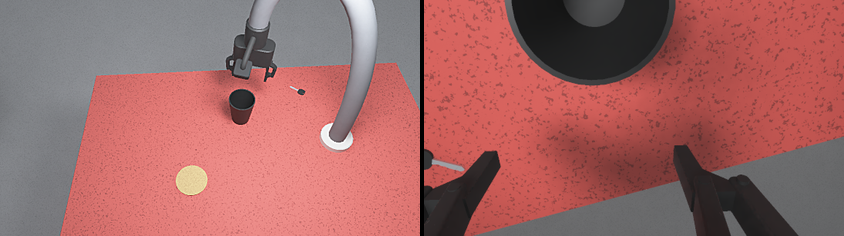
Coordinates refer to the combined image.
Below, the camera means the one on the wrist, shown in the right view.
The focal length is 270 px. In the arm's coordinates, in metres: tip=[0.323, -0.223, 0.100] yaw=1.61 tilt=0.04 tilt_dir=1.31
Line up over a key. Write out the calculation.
Key: at (427, 160)
Where the gripper would land: (590, 80)
Gap right in the picture ≈ -0.160 m
Gap up in the picture ≈ -0.073 m
Picture right, in the arm's axes = (cos(yaw), sin(yaw)) = (cos(1.61), sin(1.61)) = (-0.039, 0.999)
Picture up, in the arm's axes = (-sin(yaw), cos(yaw)) = (-0.999, -0.039)
Move = gap right · picture right + gap up · picture up = -0.160 · (-0.039, 0.999) + (-0.073) · (-0.999, -0.039) = (0.079, -0.157) m
Goal = tip + move = (0.323, -0.223) + (0.079, -0.157) = (0.402, -0.380) m
Distance to move = √(0.079² + (-0.157)²) = 0.176 m
Lined up to begin with (within 0.02 m)? 0.176 ≥ 0.02, so no
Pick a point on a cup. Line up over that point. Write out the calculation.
Cup: at (590, 15)
Where the gripper would land: (590, 80)
Gap right in the picture ≈ 0.003 m
Gap up in the picture ≈ 0.055 m
Picture right, in the arm's axes = (cos(yaw), sin(yaw)) = (cos(1.61), sin(1.61)) = (-0.039, 0.999)
Picture up, in the arm's axes = (-sin(yaw), cos(yaw)) = (-0.999, -0.039)
Move = gap right · picture right + gap up · picture up = 0.003 · (-0.039, 0.999) + 0.055 · (-0.999, -0.039) = (-0.055, 0.001) m
Goal = tip + move = (0.323, -0.223) + (-0.055, 0.001) = (0.268, -0.222) m
Distance to move = √((-0.055)² + 0.001²) = 0.055 m
Lined up to begin with (within 0.02 m)? 0.055 ≥ 0.02, so no
